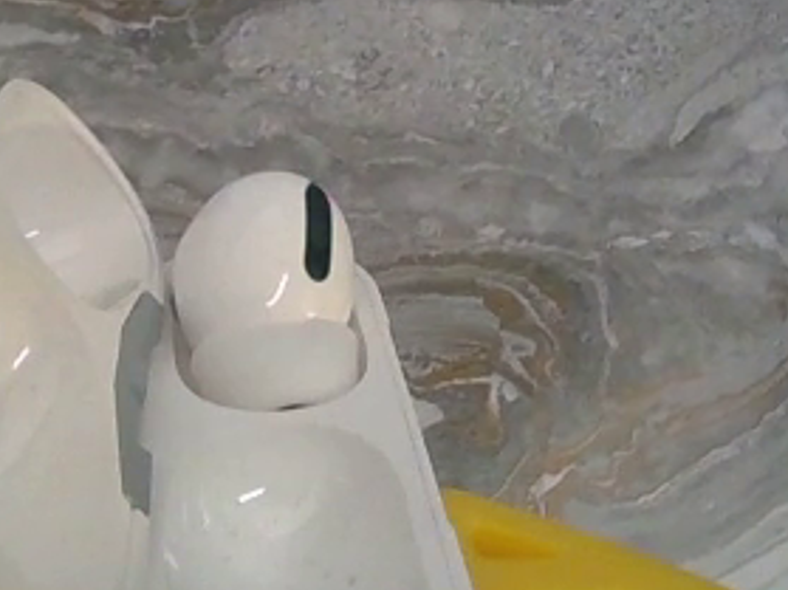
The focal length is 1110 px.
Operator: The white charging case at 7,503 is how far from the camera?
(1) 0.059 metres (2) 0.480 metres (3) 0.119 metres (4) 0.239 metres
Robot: 1
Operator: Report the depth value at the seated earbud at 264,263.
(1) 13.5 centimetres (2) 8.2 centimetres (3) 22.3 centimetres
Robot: 2
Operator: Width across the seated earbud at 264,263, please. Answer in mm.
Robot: 13 millimetres.
